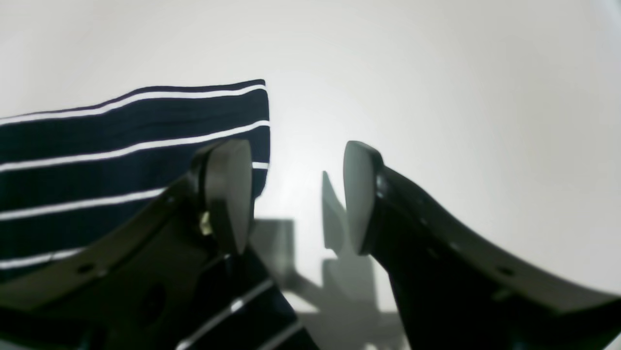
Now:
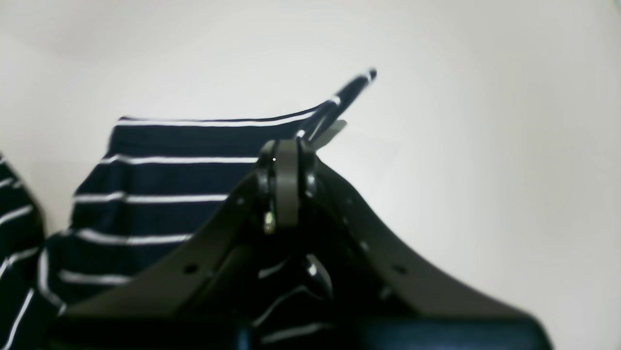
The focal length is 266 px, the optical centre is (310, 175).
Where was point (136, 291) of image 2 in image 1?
on the gripper
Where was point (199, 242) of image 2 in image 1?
on the gripper
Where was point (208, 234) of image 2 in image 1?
on the gripper
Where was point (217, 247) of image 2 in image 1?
on the gripper
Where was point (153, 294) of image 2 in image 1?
on the gripper
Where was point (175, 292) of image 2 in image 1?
on the gripper
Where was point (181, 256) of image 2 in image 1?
on the gripper
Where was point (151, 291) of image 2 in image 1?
on the gripper
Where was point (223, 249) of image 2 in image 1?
on the gripper
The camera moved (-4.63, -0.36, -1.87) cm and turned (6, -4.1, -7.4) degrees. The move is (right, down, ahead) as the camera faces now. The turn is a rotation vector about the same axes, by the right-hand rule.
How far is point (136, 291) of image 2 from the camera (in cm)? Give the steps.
In image 1: it moves with the camera, so can't triangulate
Depth by eye ≈ 5.1 cm
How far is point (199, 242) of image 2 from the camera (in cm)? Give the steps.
In image 1: it moves with the camera, so can't triangulate
Depth by eye ≈ 6.8 cm
